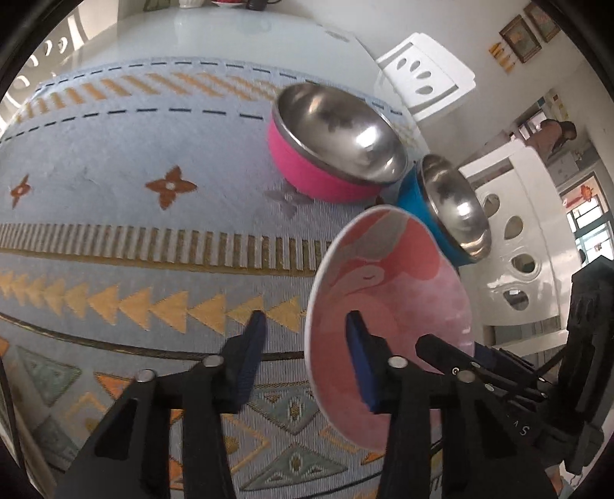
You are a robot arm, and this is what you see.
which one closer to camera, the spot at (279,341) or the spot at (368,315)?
spot at (279,341)

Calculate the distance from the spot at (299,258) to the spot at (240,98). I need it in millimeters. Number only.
202

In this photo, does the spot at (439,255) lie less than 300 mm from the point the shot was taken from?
Yes.

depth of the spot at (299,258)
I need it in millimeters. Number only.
180

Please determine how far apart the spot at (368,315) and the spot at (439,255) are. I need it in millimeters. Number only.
74

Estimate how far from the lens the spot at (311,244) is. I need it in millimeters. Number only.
188

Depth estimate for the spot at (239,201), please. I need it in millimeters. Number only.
178

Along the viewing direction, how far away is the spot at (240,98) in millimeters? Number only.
221

